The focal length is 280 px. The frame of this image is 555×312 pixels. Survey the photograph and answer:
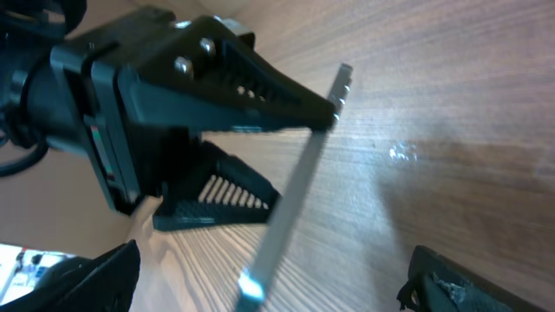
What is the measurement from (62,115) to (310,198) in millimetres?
214

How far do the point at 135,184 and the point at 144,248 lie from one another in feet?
1.82

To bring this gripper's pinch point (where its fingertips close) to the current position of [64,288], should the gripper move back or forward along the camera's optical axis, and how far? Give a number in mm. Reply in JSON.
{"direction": "back", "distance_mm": 31}

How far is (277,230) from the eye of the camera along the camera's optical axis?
0.299 feet

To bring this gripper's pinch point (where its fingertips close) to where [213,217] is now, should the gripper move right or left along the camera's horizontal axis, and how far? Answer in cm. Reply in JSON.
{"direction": "left", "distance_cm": 3.4}

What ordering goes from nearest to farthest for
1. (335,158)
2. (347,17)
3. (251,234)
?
(335,158) → (251,234) → (347,17)

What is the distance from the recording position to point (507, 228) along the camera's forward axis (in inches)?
6.12

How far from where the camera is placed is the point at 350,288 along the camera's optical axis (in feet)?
0.70

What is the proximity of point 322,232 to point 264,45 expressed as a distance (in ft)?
1.32

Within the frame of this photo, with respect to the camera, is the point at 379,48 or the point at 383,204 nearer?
the point at 383,204

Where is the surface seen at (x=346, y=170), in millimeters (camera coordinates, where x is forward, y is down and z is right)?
(261, 14, 66)

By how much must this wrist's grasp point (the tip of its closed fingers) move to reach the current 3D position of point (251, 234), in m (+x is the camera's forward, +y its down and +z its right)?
(0.238, 0.059, -0.027)

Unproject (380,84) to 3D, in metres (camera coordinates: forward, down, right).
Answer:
(0.271, -0.068, 0.102)

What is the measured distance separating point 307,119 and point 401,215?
13.4 cm

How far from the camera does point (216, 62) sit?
0.13 metres

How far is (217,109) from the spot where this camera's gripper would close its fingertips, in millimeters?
56

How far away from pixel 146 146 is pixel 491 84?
22.3cm

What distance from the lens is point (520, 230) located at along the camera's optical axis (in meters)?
0.15

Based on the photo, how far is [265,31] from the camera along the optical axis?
562 mm

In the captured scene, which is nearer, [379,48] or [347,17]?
[379,48]

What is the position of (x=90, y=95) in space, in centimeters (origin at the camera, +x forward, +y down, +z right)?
(10.6, -2.3, -7.0)

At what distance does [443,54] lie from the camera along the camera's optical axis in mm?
230

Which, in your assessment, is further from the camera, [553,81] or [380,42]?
[380,42]

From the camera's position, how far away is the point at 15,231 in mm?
611

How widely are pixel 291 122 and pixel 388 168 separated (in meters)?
0.15

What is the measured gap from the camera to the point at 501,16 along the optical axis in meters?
0.21

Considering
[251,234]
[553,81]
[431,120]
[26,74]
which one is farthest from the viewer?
[251,234]
